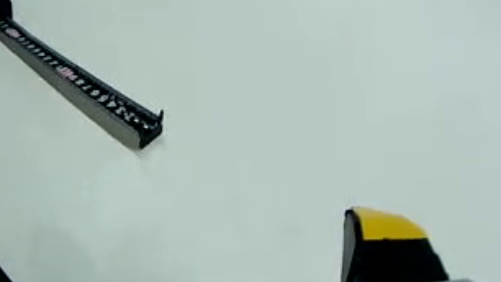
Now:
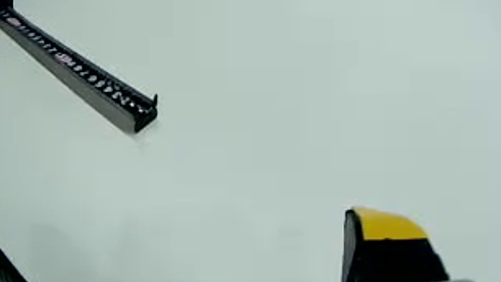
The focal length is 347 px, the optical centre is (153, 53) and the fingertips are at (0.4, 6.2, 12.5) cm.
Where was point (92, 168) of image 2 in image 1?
[95, 185]
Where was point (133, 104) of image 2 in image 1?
[137, 119]
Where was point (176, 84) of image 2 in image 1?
[180, 97]
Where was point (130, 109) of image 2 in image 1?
[134, 124]
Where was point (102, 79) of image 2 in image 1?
[105, 93]
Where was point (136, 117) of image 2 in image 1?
[141, 133]
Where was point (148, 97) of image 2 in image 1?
[153, 113]
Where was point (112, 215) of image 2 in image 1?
[113, 228]
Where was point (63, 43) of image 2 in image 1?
[63, 56]
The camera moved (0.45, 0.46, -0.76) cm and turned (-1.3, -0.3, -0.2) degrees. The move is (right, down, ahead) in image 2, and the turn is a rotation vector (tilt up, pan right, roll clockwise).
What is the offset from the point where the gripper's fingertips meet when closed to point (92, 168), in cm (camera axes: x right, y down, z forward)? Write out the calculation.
In image 1: (95, 185)
Lens distortion: small
Without the rotation = (95, 185) rotated by (1.3, 0.3, 0.2) degrees = (97, 176)
Parallax in y = 176 - 168 = 8 px, too small to triangulate
Depth ≈ 23.1 cm
Right of the camera ≈ -4.3 cm
Down from the camera ≈ 8.0 cm
Offset = (right, down, depth) - fingertips = (-4.3, 8.0, 23.1) - (0.4, 6.2, 12.5) = (-4.7, 1.8, 10.6) cm
Between the fingers? no
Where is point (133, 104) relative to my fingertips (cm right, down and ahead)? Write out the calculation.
In image 1: (137, 119)
Lens distortion: small
Without the rotation = (137, 119) rotated by (1.3, 0.3, 0.2) degrees = (139, 111)
Parallax in y = 111 - 104 = 7 px, too small to triangulate
Depth ≈ 26.2 cm
Right of the camera = (x - centre x) * depth / focal length = (133 - 153) * 26.2 / 347 = -1.5 cm
Down from the camera = (y - centre y) * depth / focal length = (104 - 53) * 26.2 / 347 = 3.9 cm
Offset = (right, down, depth) - fingertips = (-1.5, 3.9, 26.2) - (0.4, 6.2, 12.5) = (-1.9, -2.3, 13.7) cm
Between the fingers? no
